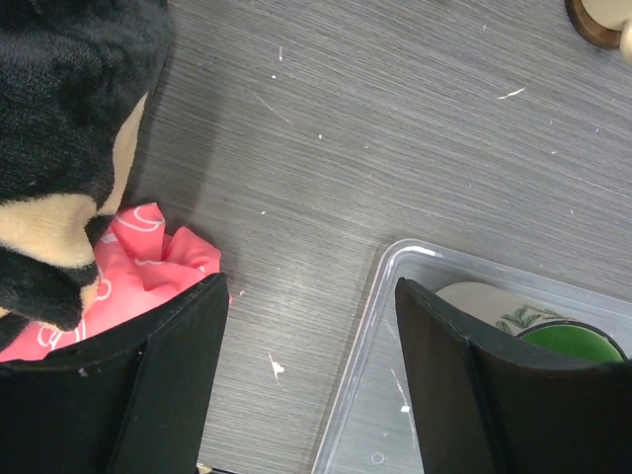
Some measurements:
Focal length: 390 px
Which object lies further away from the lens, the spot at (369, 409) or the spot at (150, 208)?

The spot at (369, 409).

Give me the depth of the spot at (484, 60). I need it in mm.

About 304 mm.

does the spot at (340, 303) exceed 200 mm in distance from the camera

Yes.

